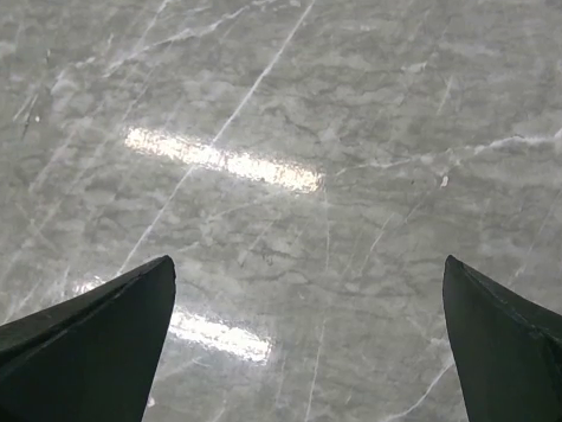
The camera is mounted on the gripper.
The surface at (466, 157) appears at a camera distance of 30.7 centimetres.
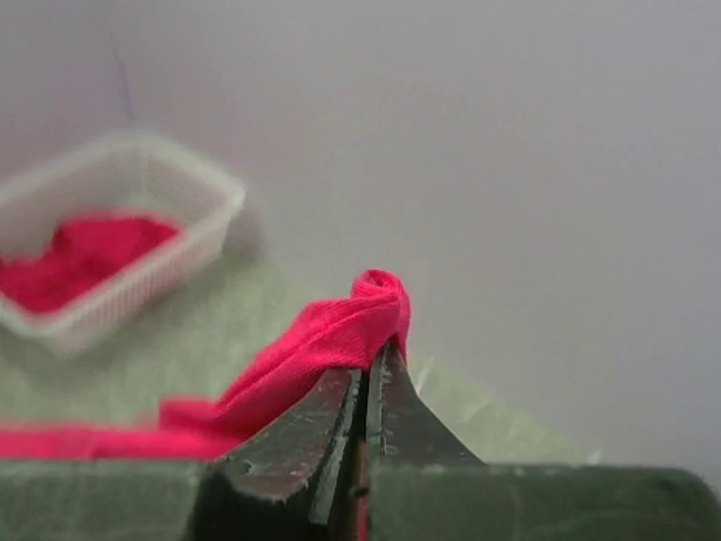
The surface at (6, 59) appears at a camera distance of 78.0 centimetres.
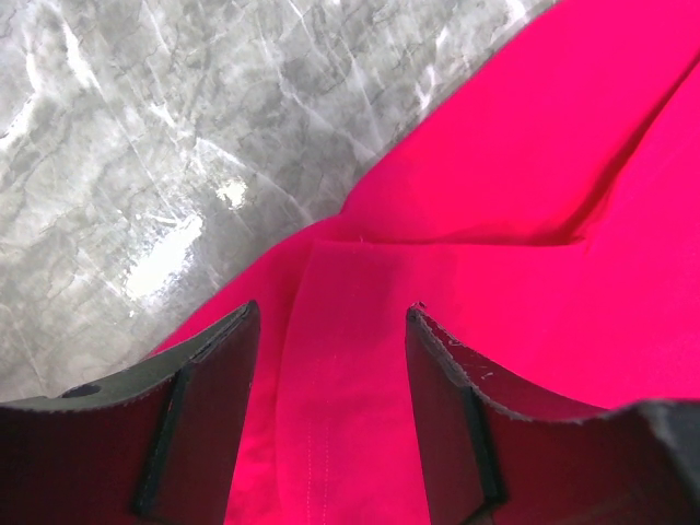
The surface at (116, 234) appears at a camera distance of 16.6 centimetres.
